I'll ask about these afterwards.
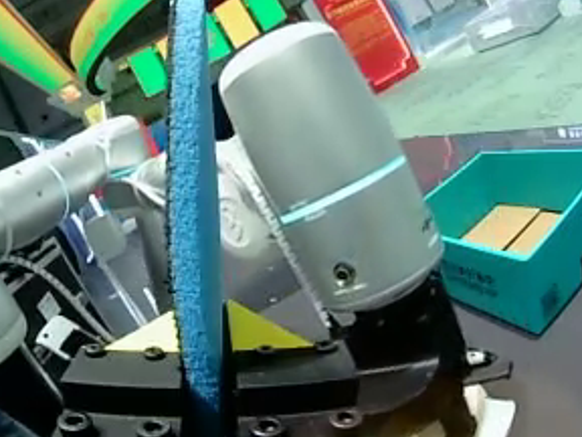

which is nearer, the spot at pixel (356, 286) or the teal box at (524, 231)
The spot at pixel (356, 286)
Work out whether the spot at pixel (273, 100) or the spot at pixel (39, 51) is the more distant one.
The spot at pixel (39, 51)
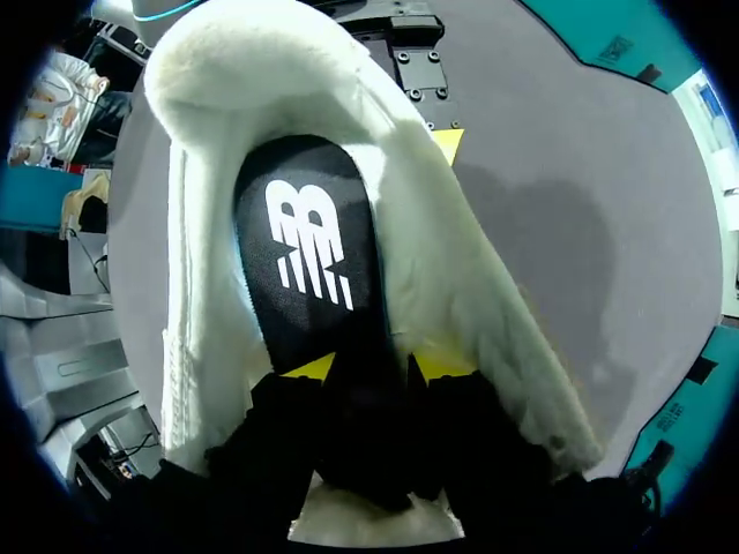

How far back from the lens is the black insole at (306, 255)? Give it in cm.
9.4 cm
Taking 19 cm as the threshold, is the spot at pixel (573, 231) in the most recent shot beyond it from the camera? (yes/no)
No
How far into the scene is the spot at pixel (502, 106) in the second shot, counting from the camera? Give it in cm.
12.1 cm
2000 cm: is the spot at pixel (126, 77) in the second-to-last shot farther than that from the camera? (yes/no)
No
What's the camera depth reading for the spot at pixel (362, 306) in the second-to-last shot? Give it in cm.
27.7 cm
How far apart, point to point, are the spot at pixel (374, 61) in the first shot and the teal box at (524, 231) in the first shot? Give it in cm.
724.4 cm
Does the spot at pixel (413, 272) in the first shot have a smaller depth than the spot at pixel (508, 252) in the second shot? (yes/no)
No
